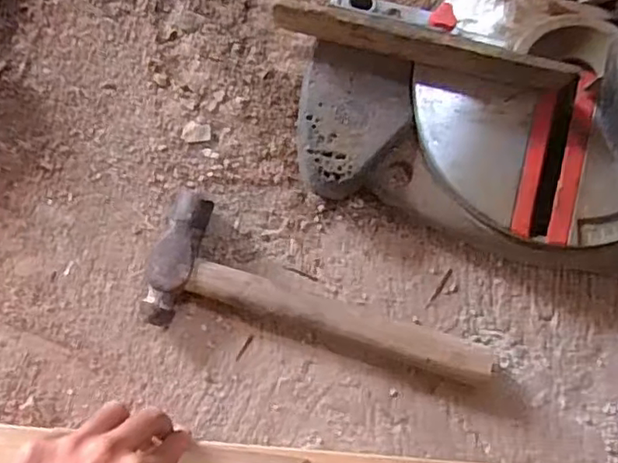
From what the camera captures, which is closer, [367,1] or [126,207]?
[367,1]

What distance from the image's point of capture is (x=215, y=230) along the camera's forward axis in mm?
480

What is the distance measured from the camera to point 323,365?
466 mm

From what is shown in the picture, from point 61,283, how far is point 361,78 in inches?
10.74

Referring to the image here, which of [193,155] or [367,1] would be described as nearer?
[367,1]

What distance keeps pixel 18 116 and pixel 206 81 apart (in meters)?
0.152

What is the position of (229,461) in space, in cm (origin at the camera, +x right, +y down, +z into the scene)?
(-5.6, 16.1, 43.8)

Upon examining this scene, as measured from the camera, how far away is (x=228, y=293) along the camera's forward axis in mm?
450

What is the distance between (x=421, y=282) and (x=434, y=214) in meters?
0.055

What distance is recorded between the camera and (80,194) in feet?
1.601

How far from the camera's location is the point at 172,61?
1.644 feet

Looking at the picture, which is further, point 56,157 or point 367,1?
point 56,157

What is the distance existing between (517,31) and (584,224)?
5.87 inches

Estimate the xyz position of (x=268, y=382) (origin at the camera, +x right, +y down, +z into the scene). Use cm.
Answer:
(-3.0, 11.3, 46.5)

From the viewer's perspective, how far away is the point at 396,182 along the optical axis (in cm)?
46.8

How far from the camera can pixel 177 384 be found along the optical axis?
0.463 metres

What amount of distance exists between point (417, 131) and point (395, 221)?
72 millimetres

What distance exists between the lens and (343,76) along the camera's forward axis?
45.6 centimetres

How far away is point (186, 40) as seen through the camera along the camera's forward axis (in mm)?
502

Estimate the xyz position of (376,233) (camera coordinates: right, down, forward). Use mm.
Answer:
(52, 2, 484)

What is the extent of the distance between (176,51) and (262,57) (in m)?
0.069
